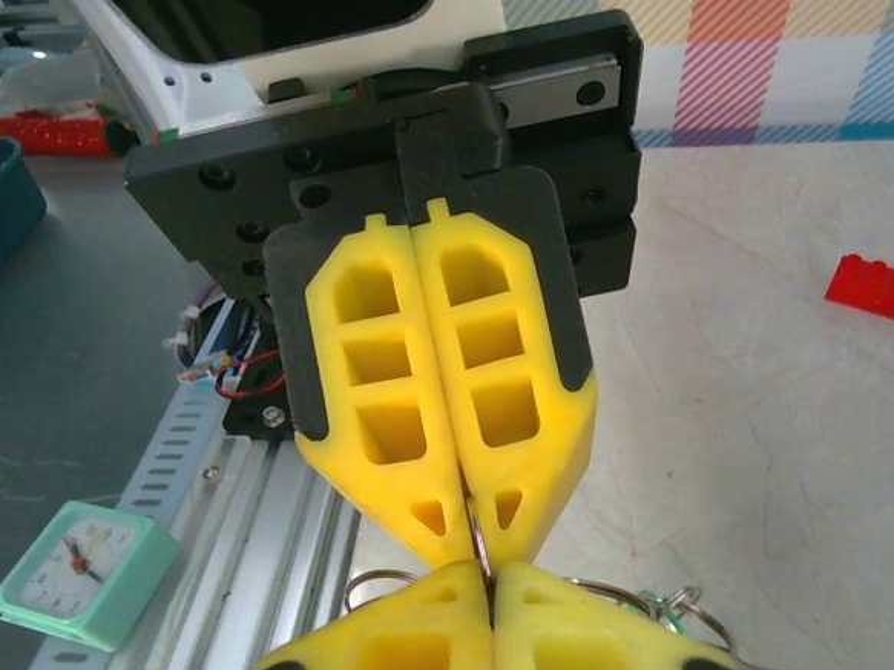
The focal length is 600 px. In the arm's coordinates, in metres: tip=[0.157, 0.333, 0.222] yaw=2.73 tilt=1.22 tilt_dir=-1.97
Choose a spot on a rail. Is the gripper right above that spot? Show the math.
Rail: at (230, 506)
Where the gripper would land: below the image
Error right in the image ≈ -0.159 m
Error up in the image ≈ 0.146 m
Image right, in the arm's axes = (cos(yaw), sin(yaw)) = (cos(2.73), sin(2.73)) = (-0.916, 0.400)
Image up, in the arm's axes = (-sin(yaw), cos(yaw)) = (-0.400, -0.916)
Move = error right × image right + error up × image up = -0.159 × (-0.916, 0.400) + 0.146 × (-0.400, -0.916) = (0.087, -0.197) m
New position = tip + move = (0.157, 0.333) + (0.087, -0.197) = (0.244, 0.136) m
Length of the move = √(0.087² + (-0.197)²) = 0.215 m
Lined up (within 0.02 m)? 0.215 ≥ 0.02, so no
